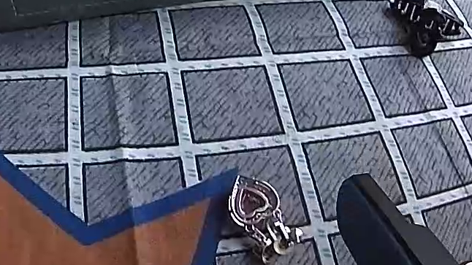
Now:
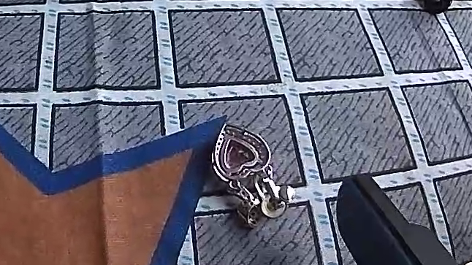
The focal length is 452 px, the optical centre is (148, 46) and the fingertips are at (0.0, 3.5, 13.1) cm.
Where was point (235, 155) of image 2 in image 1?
[248, 202]
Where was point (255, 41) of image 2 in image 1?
[260, 96]
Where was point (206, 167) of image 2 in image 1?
[223, 214]
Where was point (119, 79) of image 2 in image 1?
[141, 137]
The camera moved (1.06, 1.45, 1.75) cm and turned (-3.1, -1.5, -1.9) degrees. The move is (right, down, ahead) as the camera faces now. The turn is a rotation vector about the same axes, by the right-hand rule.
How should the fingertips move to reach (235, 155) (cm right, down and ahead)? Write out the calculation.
In image 1: (248, 202)
Lens distortion: too large to triangulate
Depth by eye ≈ 13.4 cm
Right of the camera = (x - centre x) * depth / focal length = (235 - 148) * 13.4 / 452 = 2.6 cm
Down from the camera = (y - centre y) * depth / focal length = (155 - 46) * 13.4 / 452 = 3.2 cm
From the fingertips = (right, down, depth) - fingertips = (2.6, 3.2, 13.4) - (0.0, 3.5, 13.1) = (2.6, -0.3, 0.3) cm
Between the fingers? maybe
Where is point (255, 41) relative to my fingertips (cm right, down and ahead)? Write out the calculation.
In image 1: (260, 96)
Lens distortion: small
Corrected for the turn = (260, 96) rotated by (3.1, 1.5, 1.9) degrees = (271, 76)
Shift in y = 76 - 41 = 35 px
Pixels from centre = 76 - 46 = 30 px
Depth = (focal length * move down - pixels from centre * move ahead) / shift = (452 * 1.45 - 30 * 1.75) / 35 = (655.4 - 52.5) / 35 = 602.9 / 35 = 17.2 cm
Right of the camera = (x - centre x) * depth / focal length = (255 - 148) * 17.2 / 452 = 4.1 cm
Down from the camera = (y - centre y) * depth / focal length = (41 - 46) * 17.2 / 452 = -0.2 cm
From the fingertips = (right, down, depth) - fingertips = (4.1, -0.2, 17.2) - (0.0, 3.5, 13.1) = (4.1, -3.7, 4.1) cm
Between the fingers? no
